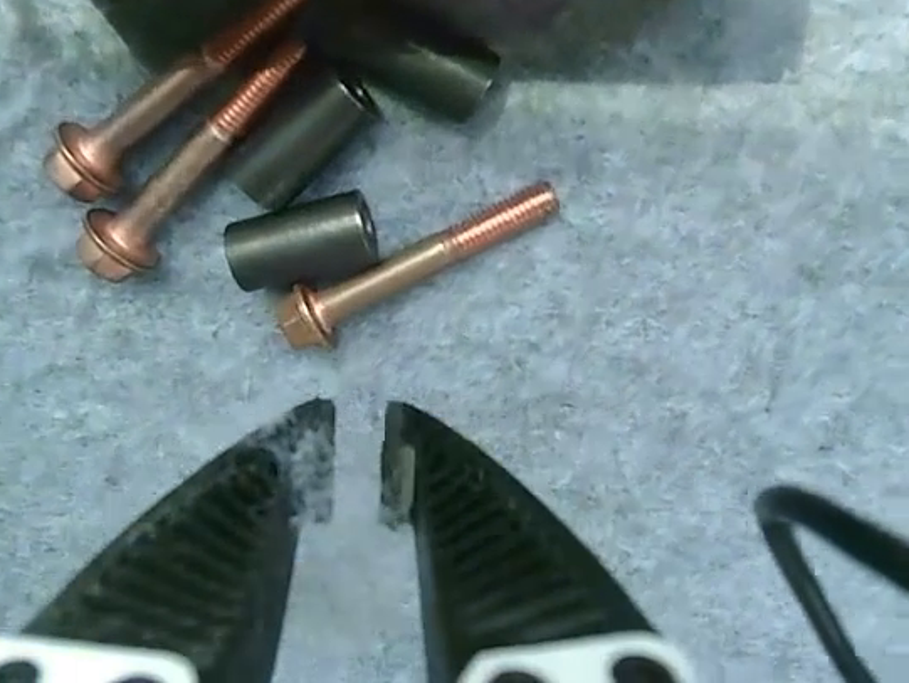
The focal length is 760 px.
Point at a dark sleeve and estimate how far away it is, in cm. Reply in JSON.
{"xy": [303, 241], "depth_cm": 17.7}
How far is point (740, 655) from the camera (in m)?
0.25
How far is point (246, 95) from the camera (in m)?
0.17
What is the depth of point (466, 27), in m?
0.17
